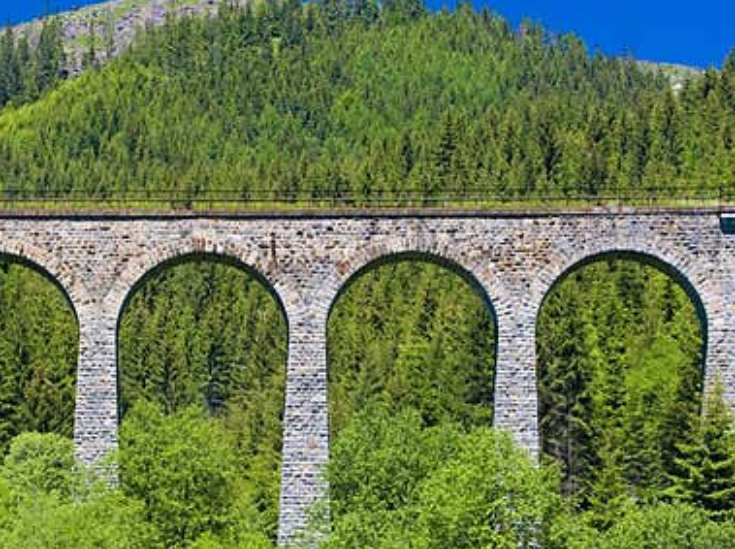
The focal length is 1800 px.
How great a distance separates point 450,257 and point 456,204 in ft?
15.0

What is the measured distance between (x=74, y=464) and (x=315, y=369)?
9.15m

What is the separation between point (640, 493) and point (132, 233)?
26.0m

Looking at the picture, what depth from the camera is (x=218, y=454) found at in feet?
228

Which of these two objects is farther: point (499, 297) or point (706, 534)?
point (499, 297)

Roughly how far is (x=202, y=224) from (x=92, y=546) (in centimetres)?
1524

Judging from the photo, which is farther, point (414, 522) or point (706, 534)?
point (414, 522)

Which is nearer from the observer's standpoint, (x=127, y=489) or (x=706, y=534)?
(x=706, y=534)

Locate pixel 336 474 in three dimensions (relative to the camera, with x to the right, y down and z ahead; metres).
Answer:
(-1.14, 7.42, 66.91)

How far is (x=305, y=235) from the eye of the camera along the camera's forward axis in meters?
64.7

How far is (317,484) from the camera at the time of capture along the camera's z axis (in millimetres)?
62950

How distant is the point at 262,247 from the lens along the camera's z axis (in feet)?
212

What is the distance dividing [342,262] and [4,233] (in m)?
12.2

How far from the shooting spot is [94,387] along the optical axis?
6266 centimetres

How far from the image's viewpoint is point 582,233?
65293 mm

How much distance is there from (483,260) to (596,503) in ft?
32.9

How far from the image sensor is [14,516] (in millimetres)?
57660

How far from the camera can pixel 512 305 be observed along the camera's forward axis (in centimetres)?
6446

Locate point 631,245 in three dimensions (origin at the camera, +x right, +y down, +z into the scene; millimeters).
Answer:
(9332, -995, 65556)

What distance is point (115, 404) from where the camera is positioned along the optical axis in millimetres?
62747

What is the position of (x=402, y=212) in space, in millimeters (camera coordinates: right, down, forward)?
(1216, -2191, 64795)
